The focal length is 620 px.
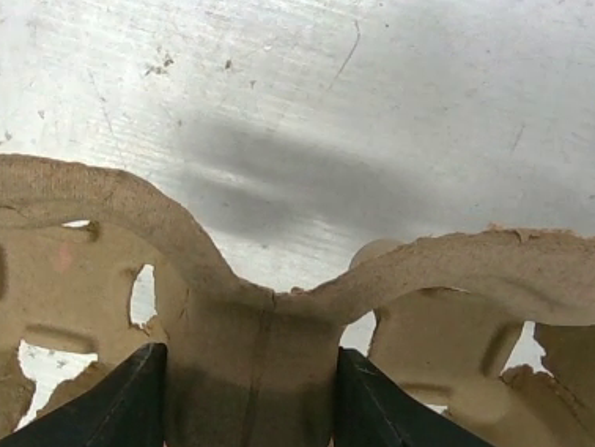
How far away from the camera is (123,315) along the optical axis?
16.1 cm

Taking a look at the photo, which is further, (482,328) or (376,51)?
(376,51)

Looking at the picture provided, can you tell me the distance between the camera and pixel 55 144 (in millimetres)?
257

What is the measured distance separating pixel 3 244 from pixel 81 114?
0.11 meters

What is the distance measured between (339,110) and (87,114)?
0.10 meters

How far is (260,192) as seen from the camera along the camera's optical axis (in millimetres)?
251

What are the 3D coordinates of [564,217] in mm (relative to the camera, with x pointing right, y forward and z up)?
(100, 239, 2)

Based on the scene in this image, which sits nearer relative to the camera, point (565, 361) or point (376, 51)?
point (565, 361)

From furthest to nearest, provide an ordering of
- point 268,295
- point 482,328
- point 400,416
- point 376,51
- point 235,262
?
point 235,262
point 376,51
point 482,328
point 268,295
point 400,416

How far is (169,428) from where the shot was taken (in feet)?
0.42

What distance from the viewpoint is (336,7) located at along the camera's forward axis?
22.7 centimetres

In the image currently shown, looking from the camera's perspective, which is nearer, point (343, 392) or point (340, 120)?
point (343, 392)

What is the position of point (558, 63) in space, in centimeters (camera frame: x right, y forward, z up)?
(8.9, 22.4, 5.4)

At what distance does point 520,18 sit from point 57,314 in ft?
0.58

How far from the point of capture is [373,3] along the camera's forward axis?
0.740 feet

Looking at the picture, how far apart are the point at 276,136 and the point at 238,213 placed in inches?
1.39

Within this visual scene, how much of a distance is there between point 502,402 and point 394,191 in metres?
0.11

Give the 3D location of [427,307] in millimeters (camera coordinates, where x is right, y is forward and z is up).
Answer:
(29, 142, -19)

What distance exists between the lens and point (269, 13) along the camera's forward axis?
9.09 inches

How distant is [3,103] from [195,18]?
0.296 feet

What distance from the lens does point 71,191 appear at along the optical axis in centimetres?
10.9

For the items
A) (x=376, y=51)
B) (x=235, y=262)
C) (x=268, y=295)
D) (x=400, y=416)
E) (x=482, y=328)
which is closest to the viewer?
(x=400, y=416)

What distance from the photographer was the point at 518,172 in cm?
23.6
